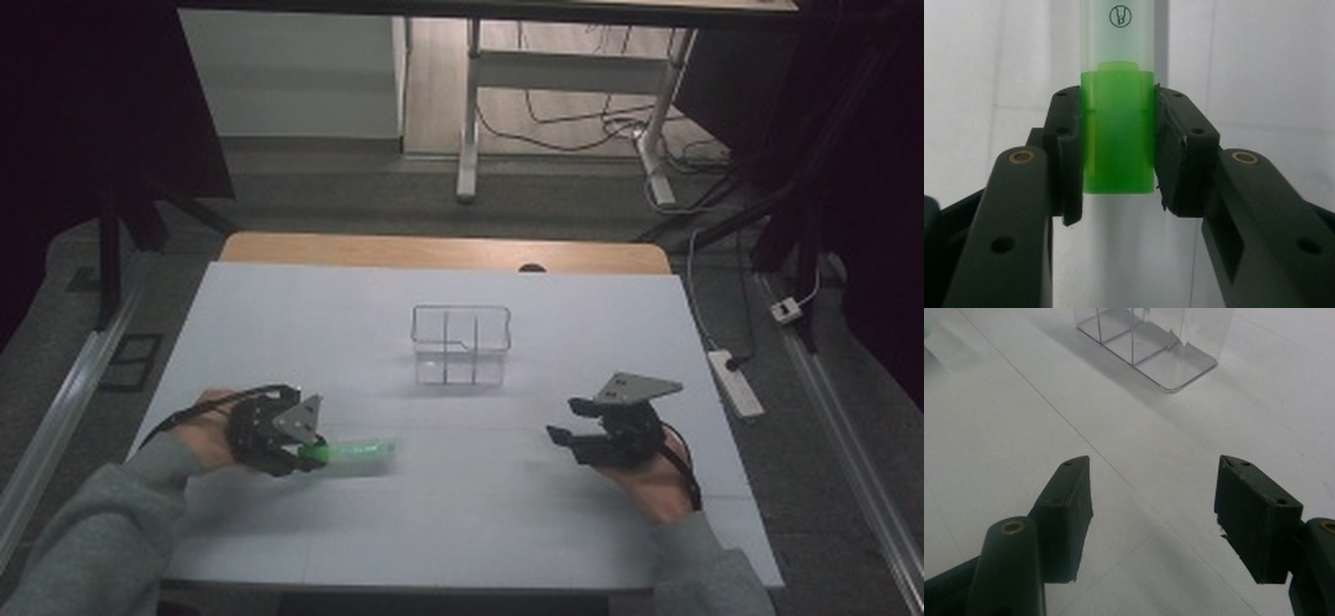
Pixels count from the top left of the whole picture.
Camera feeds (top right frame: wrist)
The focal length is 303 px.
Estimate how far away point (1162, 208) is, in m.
0.13
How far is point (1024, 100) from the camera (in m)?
0.14
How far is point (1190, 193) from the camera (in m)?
0.08
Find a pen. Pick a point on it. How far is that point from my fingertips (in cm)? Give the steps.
Where the fingertips would meet: pixel (1109, 128), depth: about 10.8 cm
Pen: pixel (1117, 114), depth: about 8.8 cm
Ahead = object depth - fingertip depth = 8.8 - 10.8 = -2.0 cm
Right of the fingertips: about 0.2 cm
Down from the fingertips: about -0.3 cm
Distance = sqrt(ahead^2 + right^2 + down^2) = sqrt((-2.0)^2 + 0.2^2 + (-0.3)^2) = 2.0 cm
